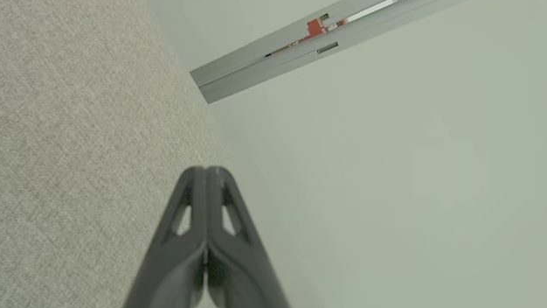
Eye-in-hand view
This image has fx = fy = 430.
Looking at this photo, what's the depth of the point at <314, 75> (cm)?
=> 74.9 cm
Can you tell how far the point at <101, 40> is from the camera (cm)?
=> 27.4 cm
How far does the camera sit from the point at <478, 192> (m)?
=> 0.857 m
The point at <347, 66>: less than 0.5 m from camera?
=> No
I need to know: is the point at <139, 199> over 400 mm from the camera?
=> No
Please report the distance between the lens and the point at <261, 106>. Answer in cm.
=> 78.1 cm
